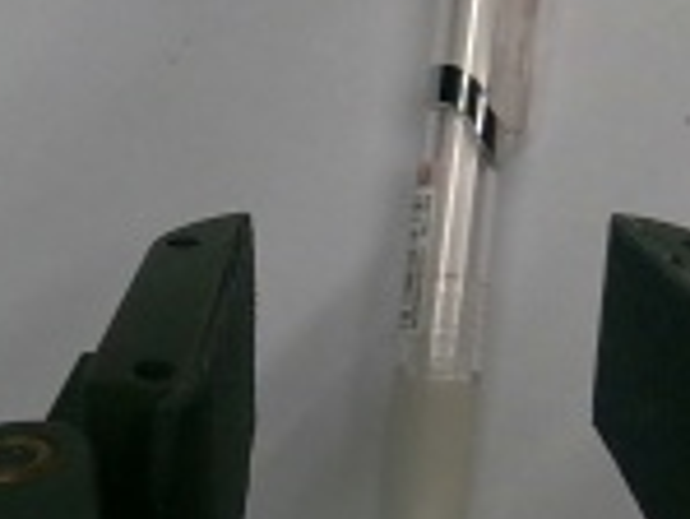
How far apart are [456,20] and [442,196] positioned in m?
0.027

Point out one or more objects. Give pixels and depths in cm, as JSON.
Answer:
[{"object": "pen", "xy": [456, 289], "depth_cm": 14.4}]

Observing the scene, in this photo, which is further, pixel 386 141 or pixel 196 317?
pixel 386 141

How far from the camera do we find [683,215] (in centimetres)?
14.8

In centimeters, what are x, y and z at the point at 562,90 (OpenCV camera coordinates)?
(3.2, -2.5, 15.0)

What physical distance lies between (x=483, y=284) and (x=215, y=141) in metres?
0.044

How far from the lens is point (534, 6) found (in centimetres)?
15.1

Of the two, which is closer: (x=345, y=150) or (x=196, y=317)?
(x=196, y=317)

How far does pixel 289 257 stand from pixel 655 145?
57 millimetres

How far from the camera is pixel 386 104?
0.490 feet

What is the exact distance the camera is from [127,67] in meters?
0.149

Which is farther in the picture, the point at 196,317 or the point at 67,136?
the point at 67,136

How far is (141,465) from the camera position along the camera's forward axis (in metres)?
0.074

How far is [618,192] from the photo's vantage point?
148 millimetres

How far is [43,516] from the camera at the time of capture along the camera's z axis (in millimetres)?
66

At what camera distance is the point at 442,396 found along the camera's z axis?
14.2cm

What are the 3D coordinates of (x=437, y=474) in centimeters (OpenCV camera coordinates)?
(1.3, 3.0, 14.0)
